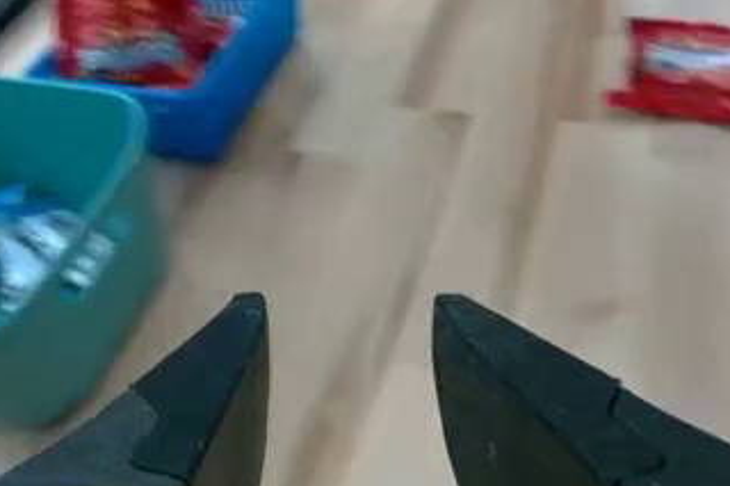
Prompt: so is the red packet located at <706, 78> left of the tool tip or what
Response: No

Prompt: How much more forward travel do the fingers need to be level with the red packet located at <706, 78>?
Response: About 10 inches along the axis.

